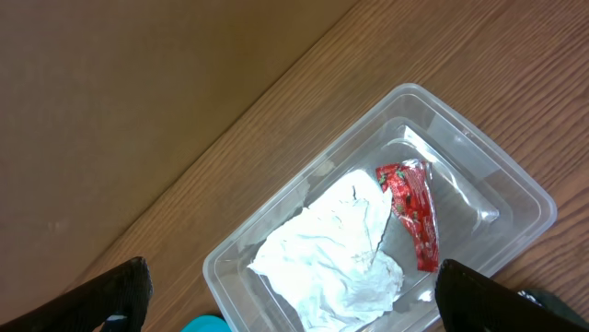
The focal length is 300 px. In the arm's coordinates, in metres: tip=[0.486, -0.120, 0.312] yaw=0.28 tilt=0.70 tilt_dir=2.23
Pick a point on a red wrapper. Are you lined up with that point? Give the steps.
Red wrapper: at (406, 176)
Where the gripper would land if lowered straight down: (363, 242)
Gap right in the image: about 0.055 m
Gap up in the image: about 0.079 m
Image right, in the arm's axes = (cos(yaw), sin(yaw)) = (cos(0.28), sin(0.28)) = (0.961, 0.276)
Image up, in the arm's axes = (-sin(yaw), cos(yaw)) = (-0.276, 0.961)
Move = gap right * image right + gap up * image up = 0.055 * (0.961, 0.276) + 0.079 * (-0.276, 0.961) = (0.031, 0.091) m
Target = tip + move = (0.486, -0.120) + (0.031, 0.091) = (0.517, -0.029) m
Distance to move = sqrt(0.031^2 + 0.091^2) = 0.096 m
Lined up (within 0.02 m)? 0.096 >= 0.02, so no
